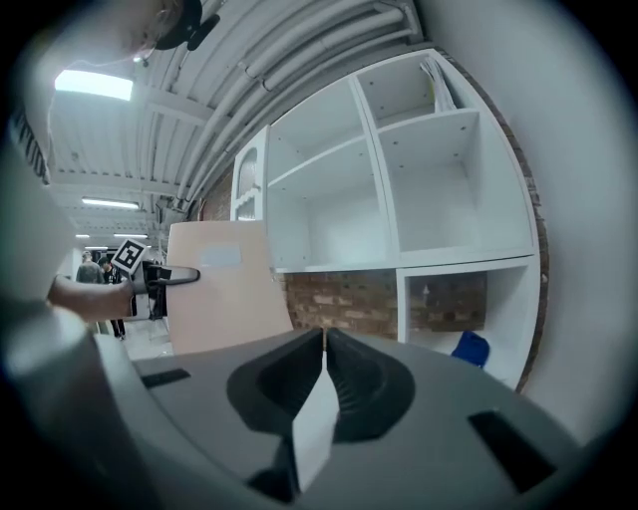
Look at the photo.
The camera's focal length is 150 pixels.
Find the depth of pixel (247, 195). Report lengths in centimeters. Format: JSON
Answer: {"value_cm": 57.8}
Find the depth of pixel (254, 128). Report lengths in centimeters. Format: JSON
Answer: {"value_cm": 111.3}
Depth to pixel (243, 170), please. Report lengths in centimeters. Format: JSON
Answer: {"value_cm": 63.4}
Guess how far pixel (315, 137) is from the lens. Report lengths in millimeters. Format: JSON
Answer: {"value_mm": 628}
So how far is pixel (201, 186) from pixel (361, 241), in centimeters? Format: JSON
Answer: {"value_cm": 244.7}
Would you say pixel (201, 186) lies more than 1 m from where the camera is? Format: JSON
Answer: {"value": true}
